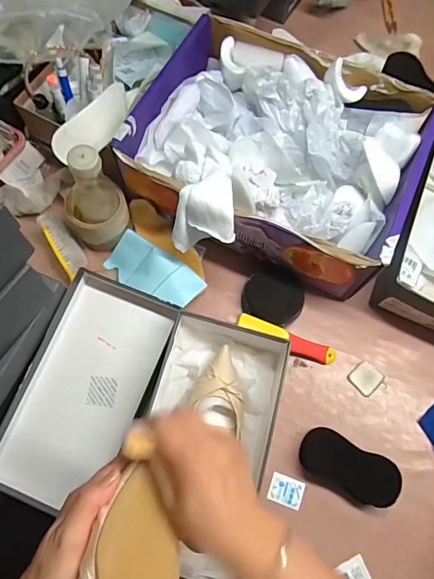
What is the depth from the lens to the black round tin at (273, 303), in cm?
62.7
